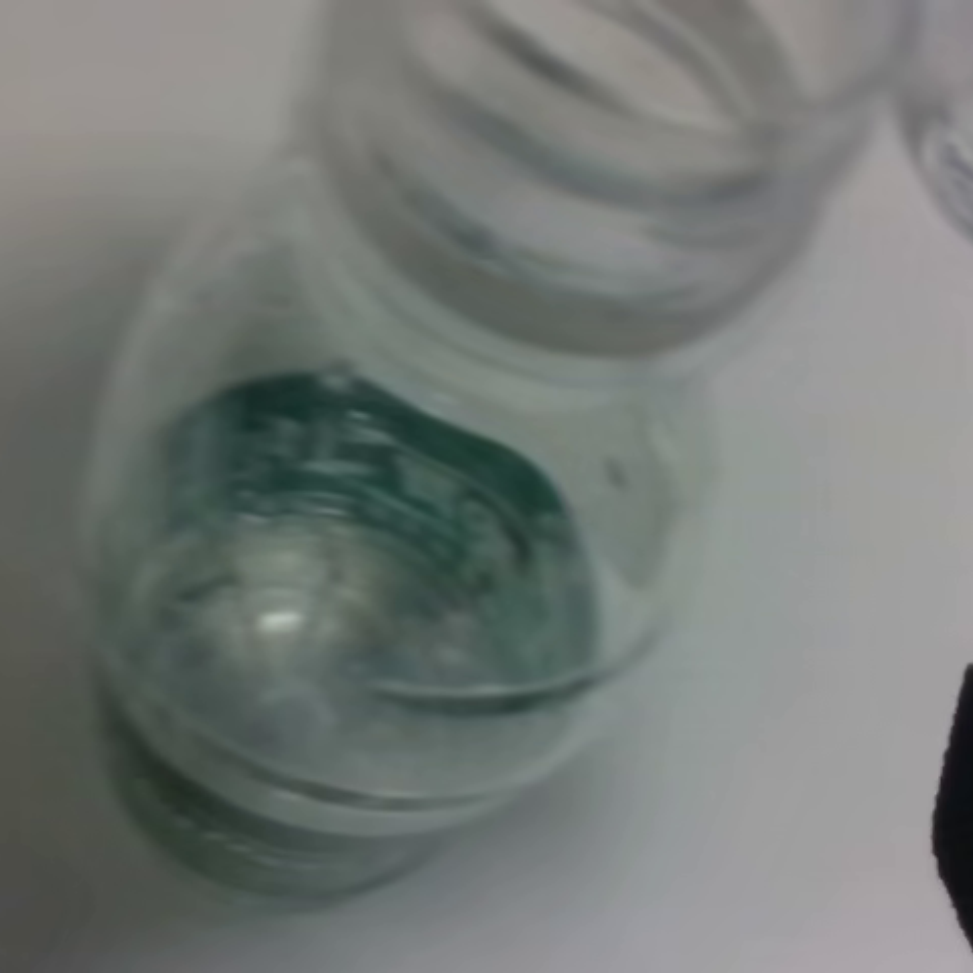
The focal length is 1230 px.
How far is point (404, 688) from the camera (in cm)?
20.9
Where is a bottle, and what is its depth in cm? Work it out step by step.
Pixel: (400, 467)
Edge pixels: (141, 316), (696, 528)
Apparent size = √((696 − 141)² + (528 − 316)²) = 594 px
True size ≈ 11.3 cm
Depth = focal length × true size / apparent size = 1230 × 11.3 / 594 = 23.4 cm
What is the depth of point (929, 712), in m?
0.231
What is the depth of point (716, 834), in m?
0.209
